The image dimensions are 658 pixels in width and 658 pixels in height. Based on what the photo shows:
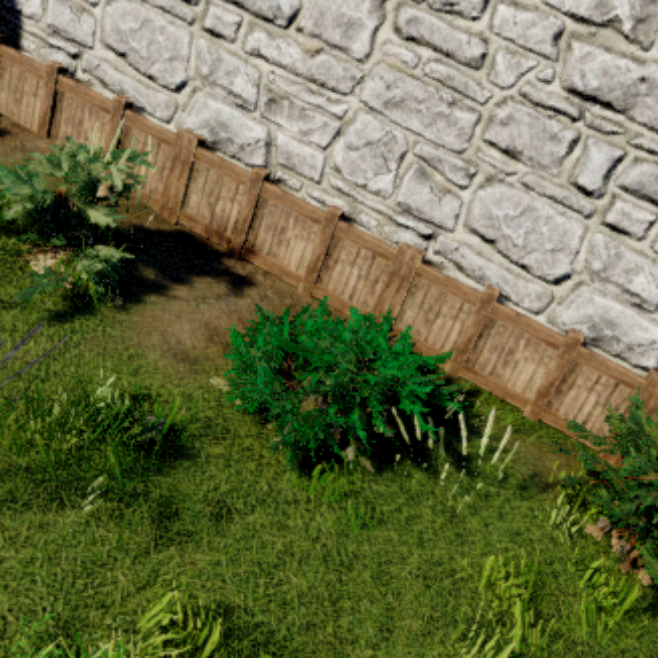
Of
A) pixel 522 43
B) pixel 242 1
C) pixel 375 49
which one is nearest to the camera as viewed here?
pixel 522 43

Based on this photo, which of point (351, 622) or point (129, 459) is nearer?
point (351, 622)

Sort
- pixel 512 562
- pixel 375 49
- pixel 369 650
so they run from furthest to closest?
pixel 375 49, pixel 512 562, pixel 369 650

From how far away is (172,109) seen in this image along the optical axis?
800cm

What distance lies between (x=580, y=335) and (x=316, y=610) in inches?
151

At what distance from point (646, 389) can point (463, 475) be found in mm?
2189

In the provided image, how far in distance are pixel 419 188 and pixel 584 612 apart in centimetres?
434

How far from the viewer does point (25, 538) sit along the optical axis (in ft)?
14.5

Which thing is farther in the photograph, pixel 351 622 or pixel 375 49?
pixel 375 49

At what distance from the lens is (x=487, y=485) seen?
5989mm

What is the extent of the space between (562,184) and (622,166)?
623 mm

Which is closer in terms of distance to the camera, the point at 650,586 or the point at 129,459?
the point at 129,459

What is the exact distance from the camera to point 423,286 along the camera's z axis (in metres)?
7.16

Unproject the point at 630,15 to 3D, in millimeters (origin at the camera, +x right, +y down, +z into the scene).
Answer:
(2798, -2923, 5354)

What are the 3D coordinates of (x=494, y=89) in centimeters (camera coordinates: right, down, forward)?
(168, -245, 617)

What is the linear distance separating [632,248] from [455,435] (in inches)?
103

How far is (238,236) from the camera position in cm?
794

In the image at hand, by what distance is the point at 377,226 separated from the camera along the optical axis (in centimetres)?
734

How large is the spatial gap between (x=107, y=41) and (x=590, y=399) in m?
7.09

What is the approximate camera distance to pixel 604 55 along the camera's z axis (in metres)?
5.58

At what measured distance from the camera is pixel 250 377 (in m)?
5.58

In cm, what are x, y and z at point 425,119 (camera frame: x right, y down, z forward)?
(104, -224, 662)

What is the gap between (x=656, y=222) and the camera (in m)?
5.92
